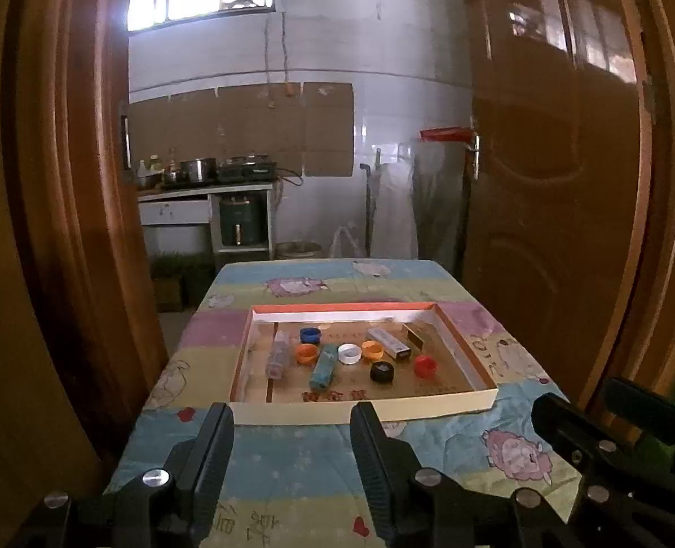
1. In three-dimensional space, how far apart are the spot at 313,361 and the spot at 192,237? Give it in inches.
72.8
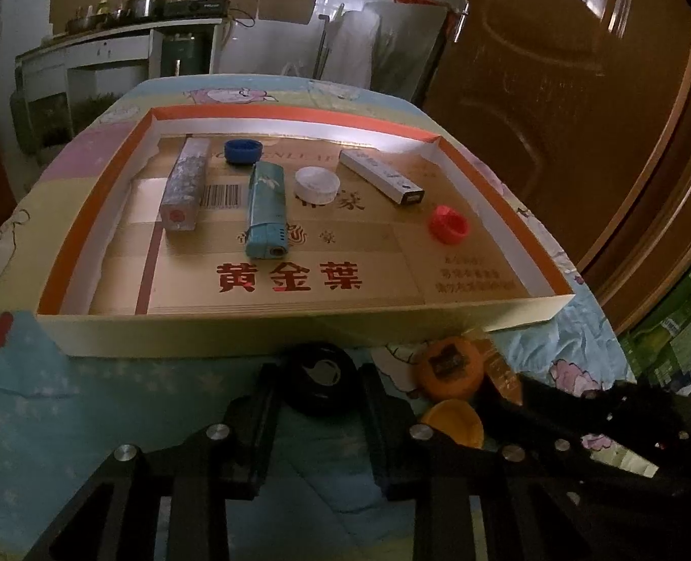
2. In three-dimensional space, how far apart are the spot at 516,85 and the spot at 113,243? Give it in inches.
34.3
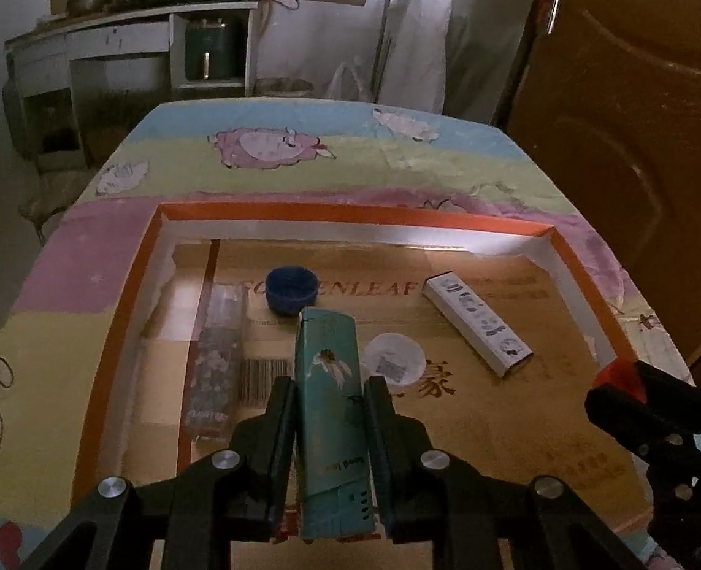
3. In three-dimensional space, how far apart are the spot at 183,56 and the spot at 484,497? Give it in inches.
68.0
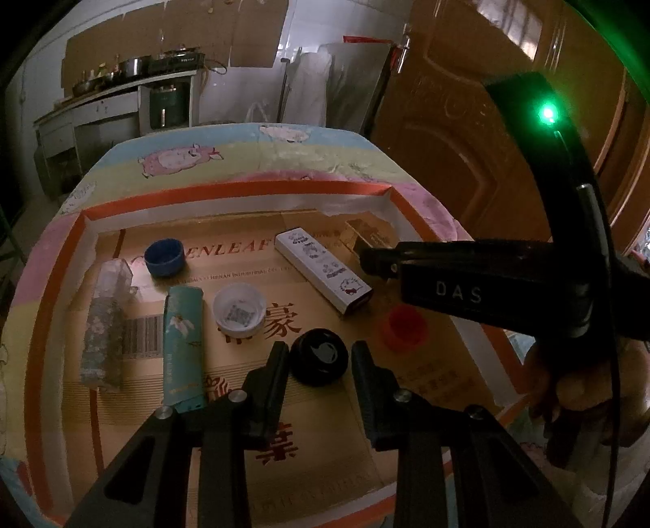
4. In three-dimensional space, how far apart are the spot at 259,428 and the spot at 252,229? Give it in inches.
6.3
